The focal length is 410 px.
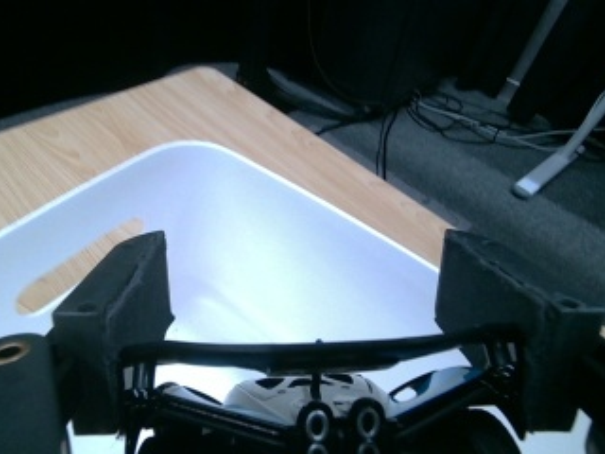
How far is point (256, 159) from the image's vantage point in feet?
1.530

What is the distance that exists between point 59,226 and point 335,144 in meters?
1.481

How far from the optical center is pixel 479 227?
4.685 ft

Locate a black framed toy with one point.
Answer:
(312,390)

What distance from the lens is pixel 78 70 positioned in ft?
4.089

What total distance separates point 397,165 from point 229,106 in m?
1.152

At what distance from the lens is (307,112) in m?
1.720

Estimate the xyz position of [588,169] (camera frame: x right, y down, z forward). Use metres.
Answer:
(1.153, -0.234, 1.756)

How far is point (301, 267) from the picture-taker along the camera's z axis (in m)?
0.258

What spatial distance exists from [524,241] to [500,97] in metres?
0.939

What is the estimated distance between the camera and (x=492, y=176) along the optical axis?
1.625 meters

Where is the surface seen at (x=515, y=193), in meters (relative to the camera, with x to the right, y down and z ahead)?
(0.775, -0.121, 1.573)

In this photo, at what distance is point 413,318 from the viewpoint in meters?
0.225

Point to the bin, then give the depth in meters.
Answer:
[190,148], 0.232 meters

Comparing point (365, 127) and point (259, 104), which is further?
point (365, 127)

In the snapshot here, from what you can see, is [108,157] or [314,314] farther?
[108,157]

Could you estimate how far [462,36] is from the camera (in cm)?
185.4

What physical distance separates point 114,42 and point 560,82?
1.741m

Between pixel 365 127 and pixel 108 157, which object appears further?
pixel 365 127
